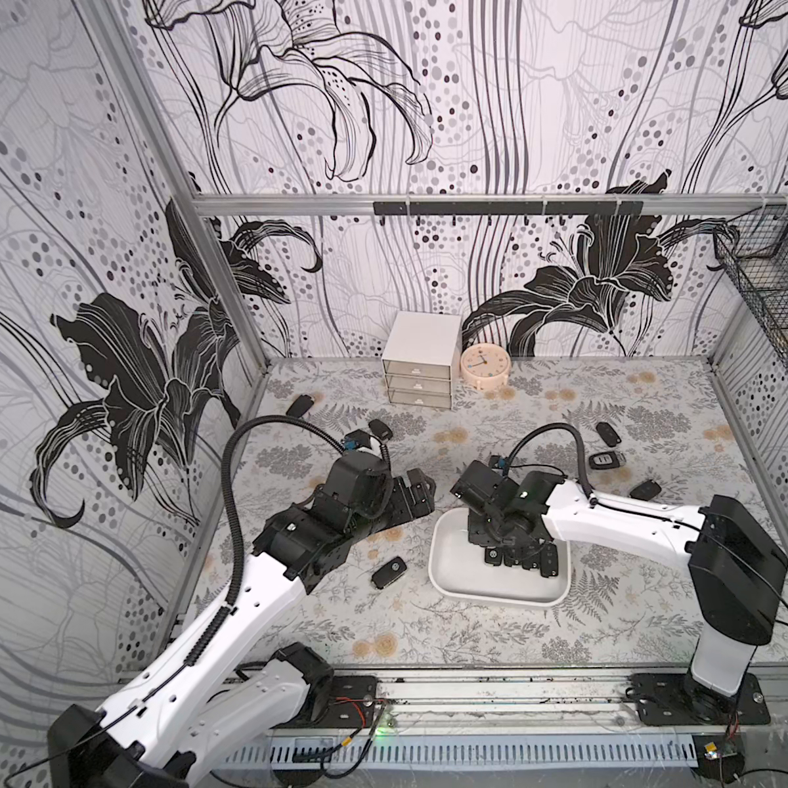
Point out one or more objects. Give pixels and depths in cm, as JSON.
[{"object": "black key", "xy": [378, 427], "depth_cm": 109.3}, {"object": "pink round alarm clock", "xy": [484, 367], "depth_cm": 118.7}, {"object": "white mini drawer cabinet", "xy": [420, 358], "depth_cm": 104.1}, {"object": "black flip key", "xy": [387, 574], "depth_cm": 88.2}]
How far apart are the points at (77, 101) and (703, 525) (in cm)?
98.1
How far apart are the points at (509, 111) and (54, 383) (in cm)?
81.1
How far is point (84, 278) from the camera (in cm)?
68.9
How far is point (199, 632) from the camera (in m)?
0.441
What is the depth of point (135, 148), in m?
0.800
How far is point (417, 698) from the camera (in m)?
0.769
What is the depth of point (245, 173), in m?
0.900
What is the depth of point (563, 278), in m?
1.097
